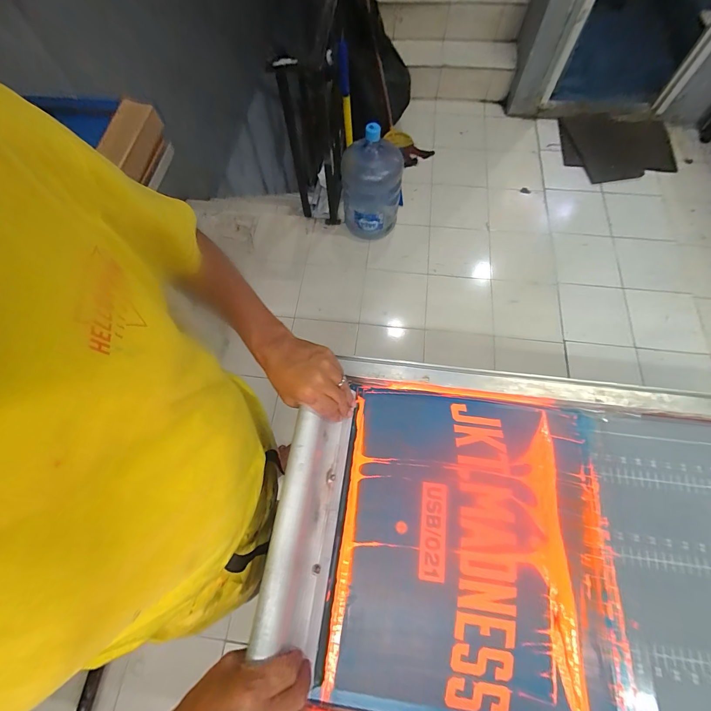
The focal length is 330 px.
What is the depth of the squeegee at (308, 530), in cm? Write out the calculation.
Edges: (350, 417), (315, 684)
Real span ≈ 32.1 cm
Span in the image = √((350 - 315)² + (684 - 417)²) = 269 px
Distance = focal length × real span / span in the image = 330 × 32.1 / 269 = 39.4 cm
